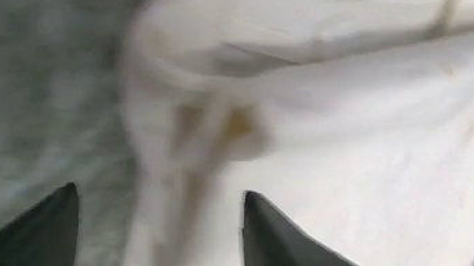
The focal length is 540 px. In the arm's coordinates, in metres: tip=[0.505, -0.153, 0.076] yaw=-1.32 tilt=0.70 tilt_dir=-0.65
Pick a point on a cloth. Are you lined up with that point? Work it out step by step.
Cloth: pixel (378, 112)
Spot straight below the gripper: (76, 125)
Gap right in the picture ≈ 0.092 m
Gap up in the picture ≈ 0.004 m
Picture right, in the arm's axes = (cos(yaw), sin(yaw)) = (cos(-1.32), sin(-1.32)) = (0.248, -0.969)
Picture up, in the arm's axes = (-sin(yaw), cos(yaw)) = (0.969, 0.248)
Move = gap right · picture right + gap up · picture up = 0.092 · (0.248, -0.969) + 0.004 · (0.969, 0.248) = (0.027, -0.088) m
Goal = tip + move = (0.505, -0.153) + (0.027, -0.088) = (0.532, -0.241) m
Length of the move = √(0.027² + (-0.088)²) = 0.092 m
Lined up (within 0.02 m)? 0.092 ≥ 0.02, so no
